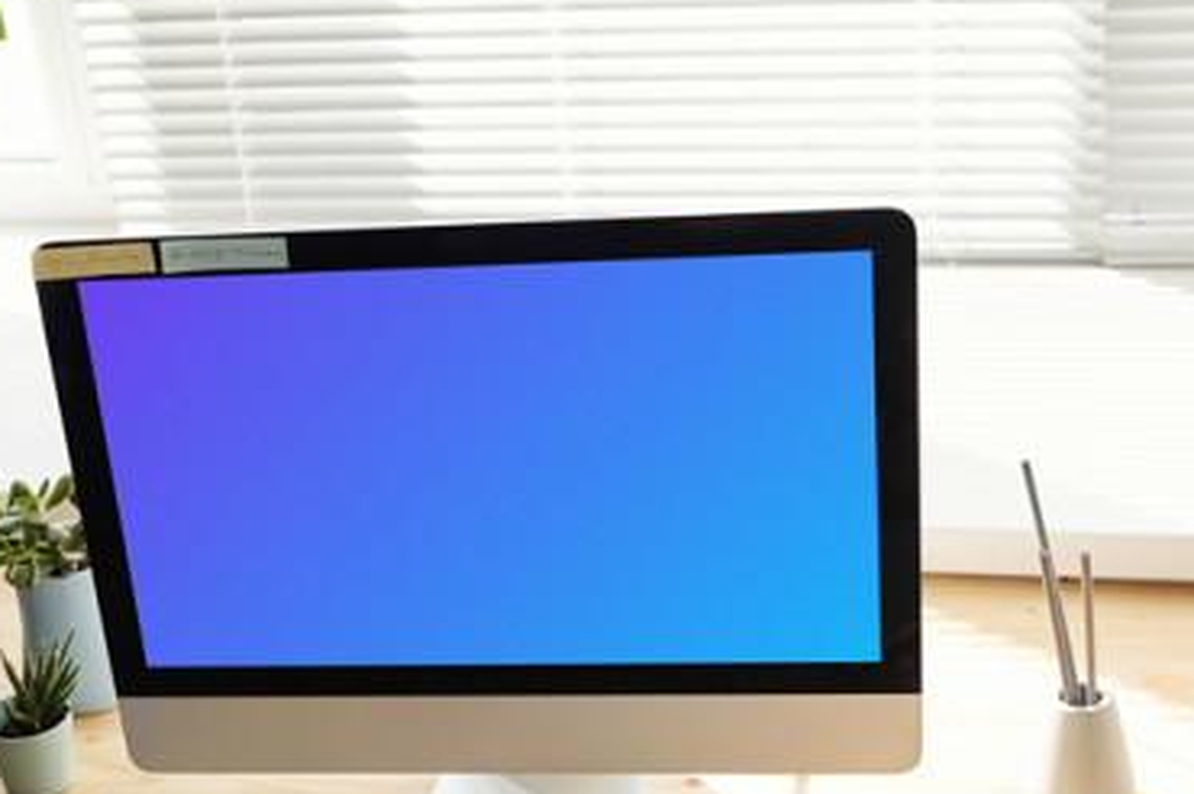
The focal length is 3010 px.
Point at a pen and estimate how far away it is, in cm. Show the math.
Pixel: (1053, 595)
Opposite edges: (1027, 463), (1076, 702)
Size in pixels = √((1076 − 1027)² + (702 − 463)²) = 244 px
Real size ≈ 15.2 cm
Depth = focal length × real size / size in pixels = 3010 × 15.2 / 244 = 187.5 cm
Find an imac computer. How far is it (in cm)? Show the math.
Pixel: (501, 514)
Opposite edges: (75, 476), (914, 534)
Size in pixels = √((914 − 75)² + (534 − 476)²) = 841 px
Real size ≈ 51.1 cm
Depth = focal length × real size / size in pixels = 3010 × 51.1 / 841 = 182.9 cm
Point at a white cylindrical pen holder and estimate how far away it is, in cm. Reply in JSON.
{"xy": [1085, 763], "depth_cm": 187.9}
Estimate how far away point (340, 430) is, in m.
1.829
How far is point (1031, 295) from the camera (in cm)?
249.4
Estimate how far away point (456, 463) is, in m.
1.825
